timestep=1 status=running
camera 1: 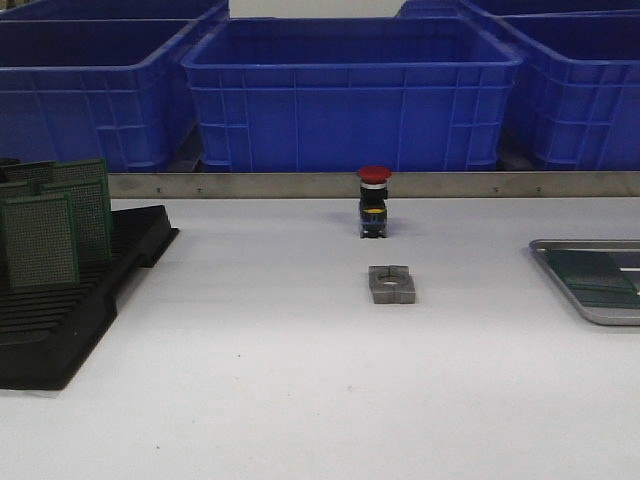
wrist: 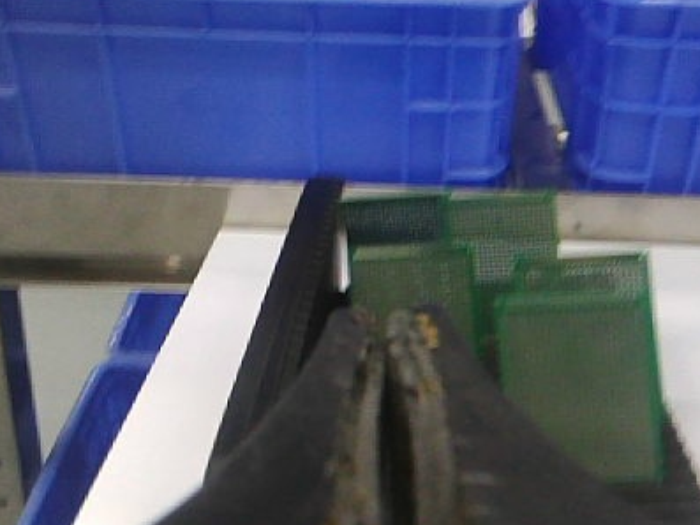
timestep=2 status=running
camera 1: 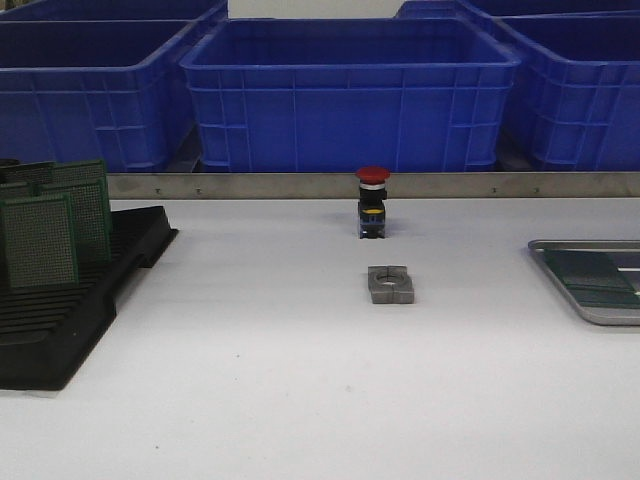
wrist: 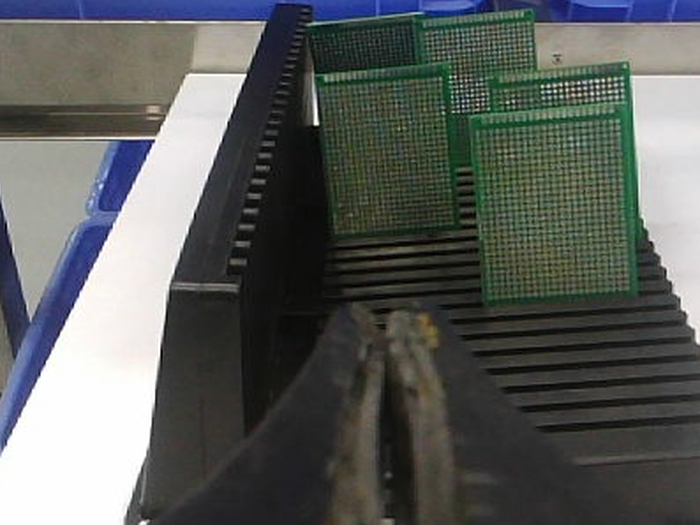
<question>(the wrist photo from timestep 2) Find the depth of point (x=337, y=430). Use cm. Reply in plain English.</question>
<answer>The camera is 8.9 cm from point (x=337, y=430).</answer>
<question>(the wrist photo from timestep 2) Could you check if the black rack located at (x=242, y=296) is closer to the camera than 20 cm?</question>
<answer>No</answer>
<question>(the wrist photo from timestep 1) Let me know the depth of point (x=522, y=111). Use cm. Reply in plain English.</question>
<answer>Looks like 72.6 cm.</answer>
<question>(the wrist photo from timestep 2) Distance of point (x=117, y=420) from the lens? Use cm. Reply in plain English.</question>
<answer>Maybe 34.1 cm.</answer>
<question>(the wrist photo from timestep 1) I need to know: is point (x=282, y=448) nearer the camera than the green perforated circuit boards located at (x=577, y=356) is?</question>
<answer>Yes</answer>
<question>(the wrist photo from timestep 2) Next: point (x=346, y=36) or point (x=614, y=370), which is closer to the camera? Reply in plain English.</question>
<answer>point (x=614, y=370)</answer>
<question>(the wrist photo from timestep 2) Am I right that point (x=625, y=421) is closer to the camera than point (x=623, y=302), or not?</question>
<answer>Yes</answer>
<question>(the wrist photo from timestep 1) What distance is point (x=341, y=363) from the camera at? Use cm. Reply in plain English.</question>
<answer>Somewhere near 10.8 cm.</answer>
